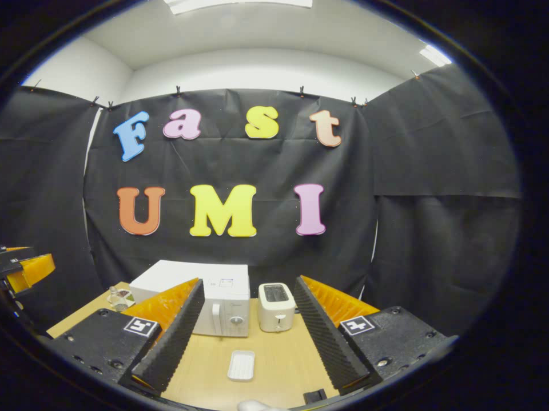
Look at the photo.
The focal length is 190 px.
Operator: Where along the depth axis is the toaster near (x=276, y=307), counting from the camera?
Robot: ~560 mm
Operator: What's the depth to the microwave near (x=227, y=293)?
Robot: ~501 mm
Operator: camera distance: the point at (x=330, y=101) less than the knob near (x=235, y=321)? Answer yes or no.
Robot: no
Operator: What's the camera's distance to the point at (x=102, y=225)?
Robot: ~734 mm
